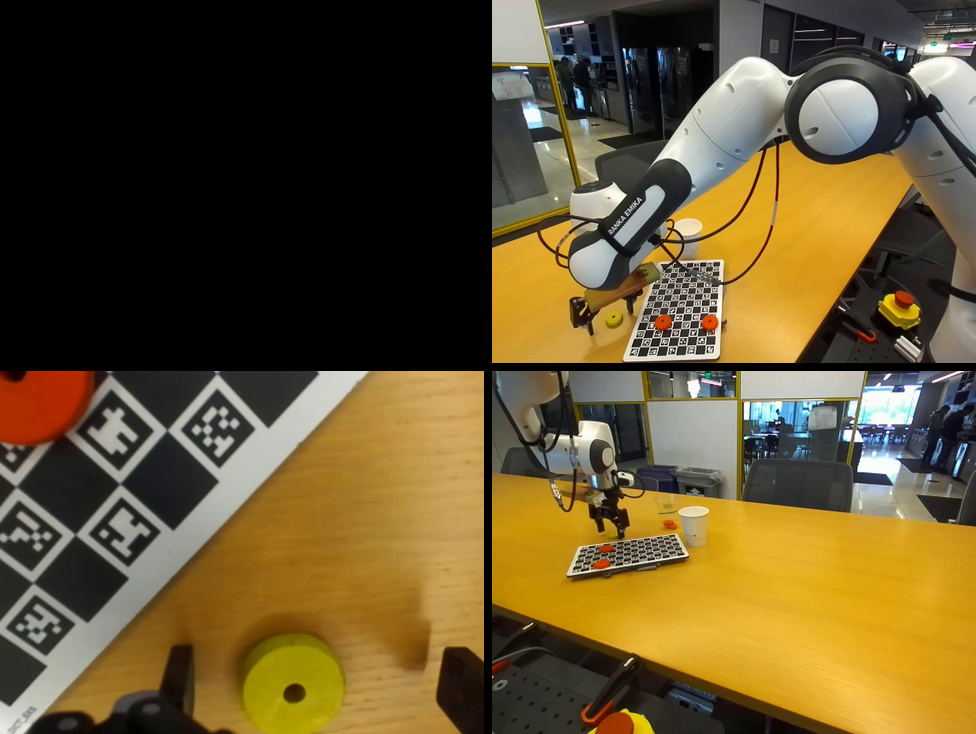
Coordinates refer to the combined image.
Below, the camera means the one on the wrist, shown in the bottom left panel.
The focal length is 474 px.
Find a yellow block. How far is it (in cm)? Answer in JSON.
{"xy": [289, 717], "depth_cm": 16.2}
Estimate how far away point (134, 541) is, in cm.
14.1
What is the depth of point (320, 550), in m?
0.154
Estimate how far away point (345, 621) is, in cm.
16.3
